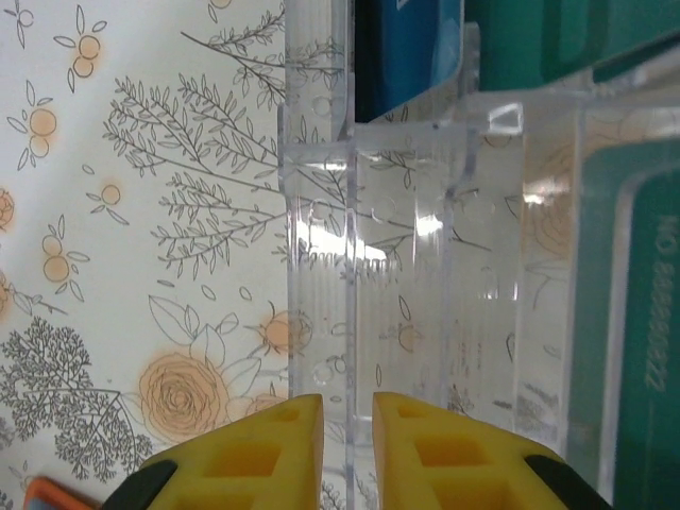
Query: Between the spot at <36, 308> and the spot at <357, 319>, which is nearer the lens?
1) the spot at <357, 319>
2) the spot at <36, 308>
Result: 1
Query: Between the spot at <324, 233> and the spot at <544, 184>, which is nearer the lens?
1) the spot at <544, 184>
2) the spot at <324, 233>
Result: 1
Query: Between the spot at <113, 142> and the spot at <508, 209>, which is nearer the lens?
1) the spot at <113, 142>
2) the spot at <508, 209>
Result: 2
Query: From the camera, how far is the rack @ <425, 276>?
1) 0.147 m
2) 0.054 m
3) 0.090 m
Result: 1
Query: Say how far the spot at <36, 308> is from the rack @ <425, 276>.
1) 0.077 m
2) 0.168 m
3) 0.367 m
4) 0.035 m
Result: 2
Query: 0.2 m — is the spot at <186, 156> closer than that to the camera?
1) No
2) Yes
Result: 2
